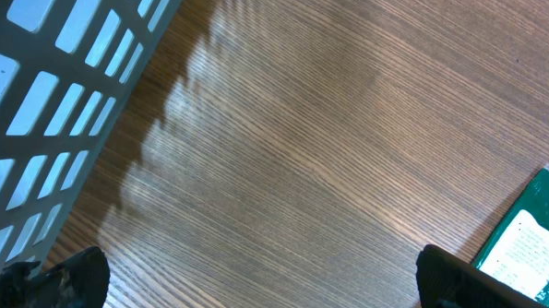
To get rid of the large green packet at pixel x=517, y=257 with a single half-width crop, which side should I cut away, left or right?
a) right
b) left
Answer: a) right
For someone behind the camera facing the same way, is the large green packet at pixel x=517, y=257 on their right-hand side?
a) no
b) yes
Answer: b) yes
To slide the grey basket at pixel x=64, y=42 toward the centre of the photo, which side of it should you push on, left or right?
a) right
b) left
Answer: b) left
